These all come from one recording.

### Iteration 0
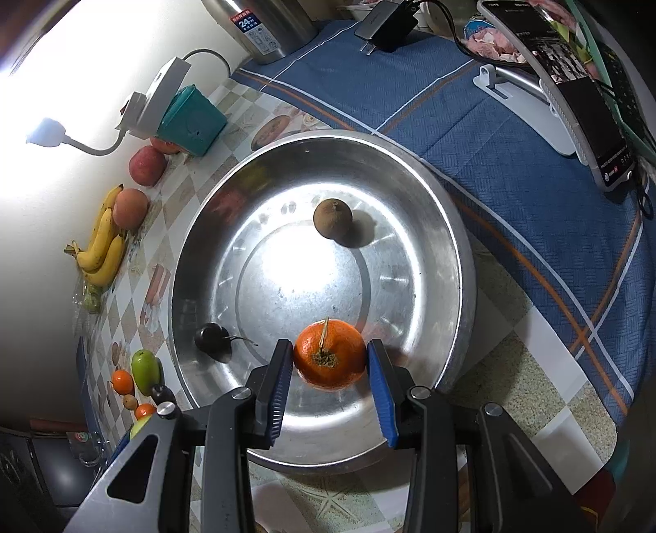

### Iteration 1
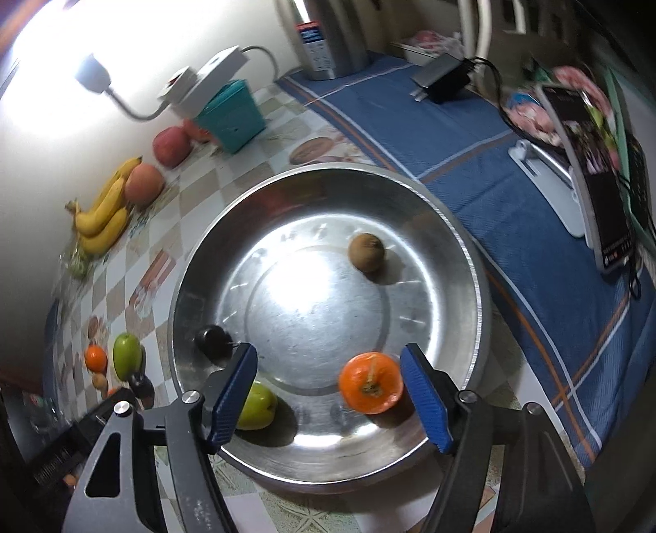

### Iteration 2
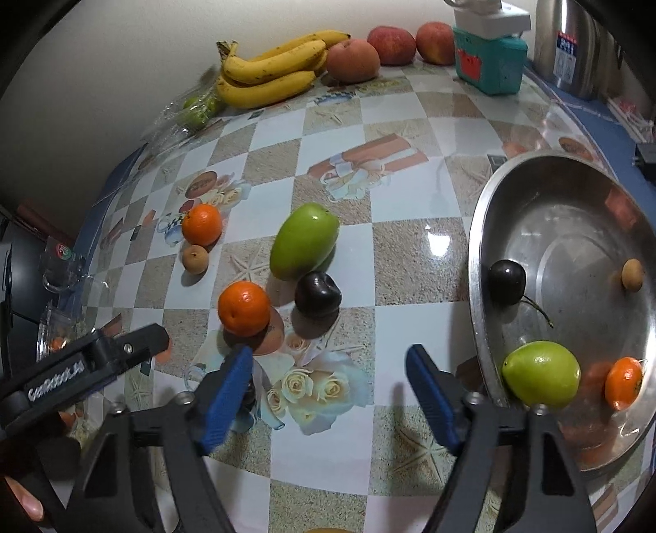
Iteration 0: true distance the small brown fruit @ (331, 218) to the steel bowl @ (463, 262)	8.2 cm
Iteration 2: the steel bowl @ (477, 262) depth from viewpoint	11.4 cm
